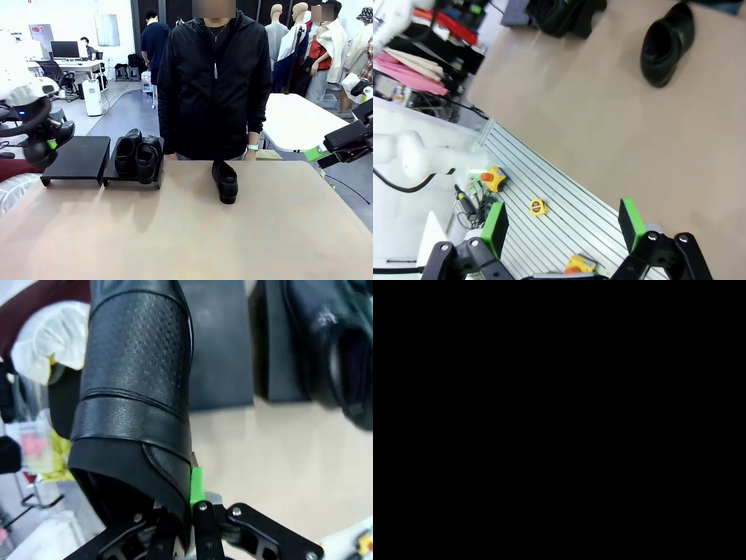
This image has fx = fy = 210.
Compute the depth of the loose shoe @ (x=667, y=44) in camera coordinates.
about 37.3 cm
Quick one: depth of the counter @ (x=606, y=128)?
about 50.5 cm
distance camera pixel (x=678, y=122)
about 40.9 cm
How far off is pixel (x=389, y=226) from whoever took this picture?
about 157.8 cm
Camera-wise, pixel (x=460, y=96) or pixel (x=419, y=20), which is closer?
pixel (x=419, y=20)
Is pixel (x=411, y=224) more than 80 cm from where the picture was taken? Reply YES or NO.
YES
